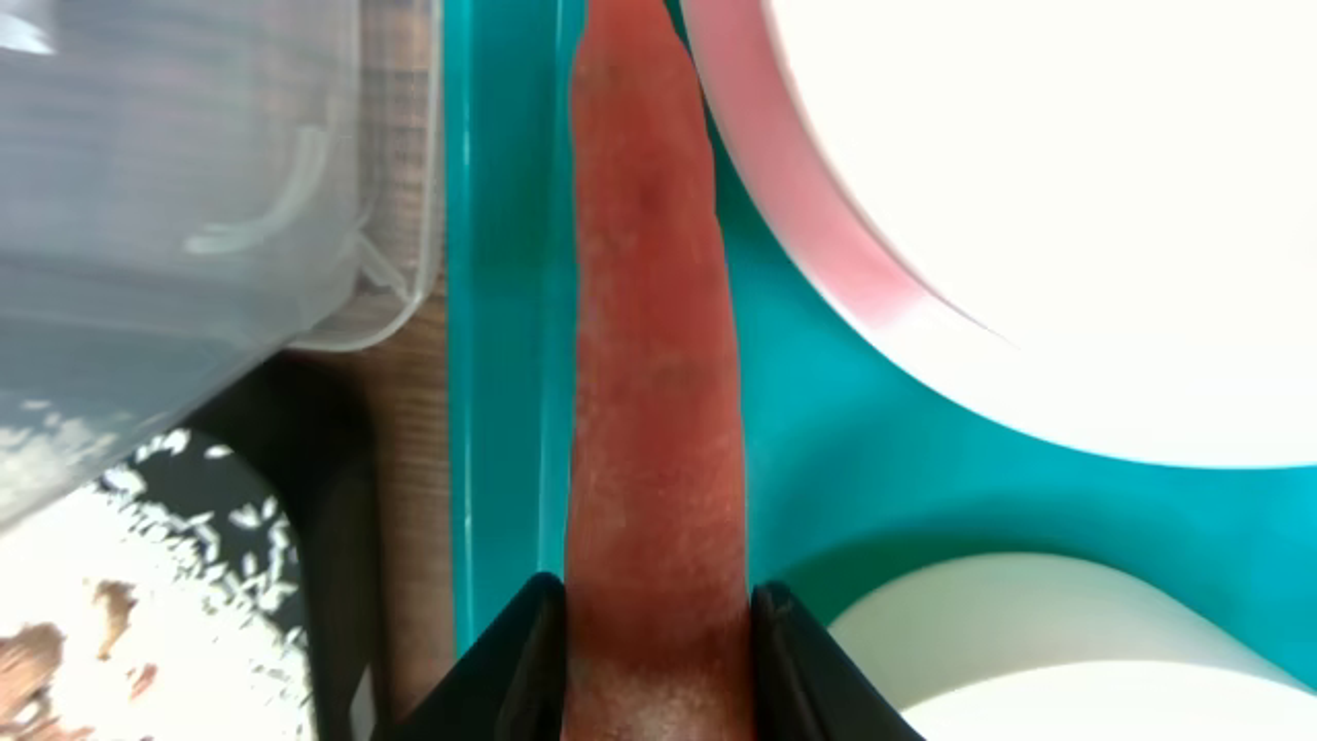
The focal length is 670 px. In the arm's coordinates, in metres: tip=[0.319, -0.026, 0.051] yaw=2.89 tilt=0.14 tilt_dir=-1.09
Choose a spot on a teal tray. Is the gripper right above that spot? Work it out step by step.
Teal tray: at (898, 484)
Where the gripper would land: (653, 609)
Offset right in the image ≈ 0.048 m
Offset up in the image ≈ -0.008 m, ignoring height (the point only appears above the landing spot because of the viewpoint)
Image right, in the arm's axes = (cos(yaw), sin(yaw)) = (cos(2.89), sin(2.89)) = (-0.969, 0.249)
Image up, in the arm's axes = (-sin(yaw), cos(yaw)) = (-0.249, -0.969)
Move = offset right · image right + offset up · image up = 0.048 · (-0.969, 0.249) + (-0.008) · (-0.249, -0.969) = (-0.045, 0.020) m
Target = tip + move = (0.319, -0.026) + (-0.045, 0.020) = (0.274, -0.006) m
Length of the move = √((-0.045)² + 0.020²) = 0.049 m
Lined up (within 0.02 m)? 0.049 ≥ 0.02, so no
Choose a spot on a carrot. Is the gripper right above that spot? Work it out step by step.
Carrot: at (655, 517)
Where the gripper would land: (653, 609)
Offset right in the image ≈ 0.000 m
Offset up in the image ≈ 0.019 m
Image right, in the arm's axes = (cos(yaw), sin(yaw)) = (cos(2.89), sin(2.89)) = (-0.969, 0.249)
Image up, in the arm's axes = (-sin(yaw), cos(yaw)) = (-0.249, -0.969)
Move = offset right · image right + offset up · image up = 0.000 · (-0.969, 0.249) + 0.019 · (-0.249, -0.969) = (-0.005, -0.018) m
Target = tip + move = (0.319, -0.026) + (-0.005, -0.018) = (0.314, -0.044) m
Length of the move = √((-0.005)² + (-0.018)²) = 0.019 m
Lined up (within 0.02 m)? 0.019 < 0.02, so yes
